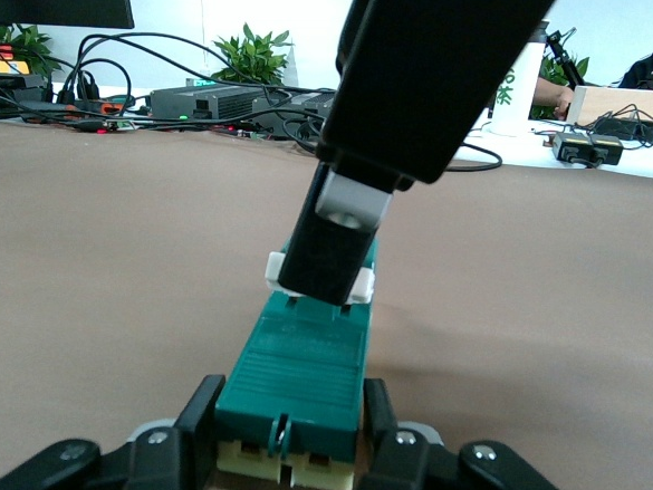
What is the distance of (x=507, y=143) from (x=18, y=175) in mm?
756

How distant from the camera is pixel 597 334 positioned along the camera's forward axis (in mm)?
226

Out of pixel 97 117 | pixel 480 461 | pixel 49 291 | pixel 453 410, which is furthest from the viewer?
pixel 97 117

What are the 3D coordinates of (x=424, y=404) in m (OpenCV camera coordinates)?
(0.040, 0.065, 0.174)

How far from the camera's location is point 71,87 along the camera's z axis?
750 millimetres

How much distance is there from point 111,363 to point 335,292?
0.371 ft

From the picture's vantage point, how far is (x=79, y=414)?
0.528 feet

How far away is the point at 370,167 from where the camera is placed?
0.407 ft

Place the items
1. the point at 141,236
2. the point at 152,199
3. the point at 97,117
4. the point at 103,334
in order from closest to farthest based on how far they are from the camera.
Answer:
the point at 103,334 → the point at 141,236 → the point at 152,199 → the point at 97,117

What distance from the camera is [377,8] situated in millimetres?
100

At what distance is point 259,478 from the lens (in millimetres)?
139

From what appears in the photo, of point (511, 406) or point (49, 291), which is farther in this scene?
point (49, 291)

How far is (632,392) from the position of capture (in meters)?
0.19

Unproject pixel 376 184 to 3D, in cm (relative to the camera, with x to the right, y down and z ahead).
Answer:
(1.5, -1.8, 12.7)

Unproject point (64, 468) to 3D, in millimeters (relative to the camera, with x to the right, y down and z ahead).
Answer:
(-62, 52, 100)

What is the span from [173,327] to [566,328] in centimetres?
20.6

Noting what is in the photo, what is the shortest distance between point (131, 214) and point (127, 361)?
0.624 feet

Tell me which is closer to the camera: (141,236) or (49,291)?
(49,291)

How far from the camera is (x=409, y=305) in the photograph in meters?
0.24

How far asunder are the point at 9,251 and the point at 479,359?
292 millimetres

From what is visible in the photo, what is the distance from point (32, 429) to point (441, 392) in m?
0.16

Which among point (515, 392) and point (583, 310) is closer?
point (515, 392)

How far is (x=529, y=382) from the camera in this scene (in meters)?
0.19
